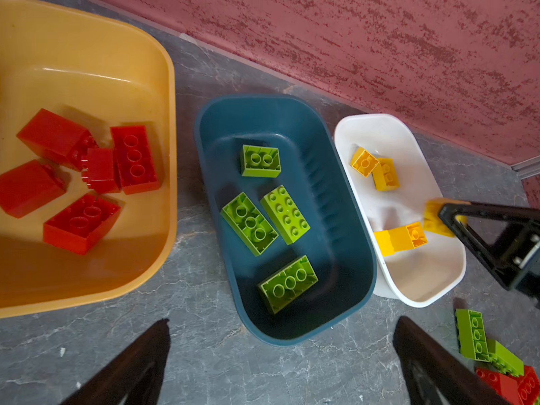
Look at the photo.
- If the dark teal plastic tub at (274, 121) is your reference, is the lime square brick at (252, 226) up or down in this image?
- down
- Is a rightward move of the lime square brick at (252, 226) required to bring it in line with the stationary gripper? Write 1 for yes and 0 for no.
- 1
- For the gripper to move toward the mustard yellow plastic tub at (65, 61), is the correct image-space direction up or down?
- up
- With respect to the lime green oblong brick at (283, 213), does the mustard yellow plastic tub at (65, 61) appear down or up in the frame?
- up
- Answer left or right: which side of the mustard yellow plastic tub at (65, 61) is the hand on in the photo?
- right
- Does a forward move of 10 inches take the gripper's fingertips past the lime square brick at (252, 226)? Write 1 for yes and 0 for no.
- 1
- If the mustard yellow plastic tub at (65, 61) stays put, which way does the lime green oblong brick at (283, 213) go to reach it, right or left?
- left
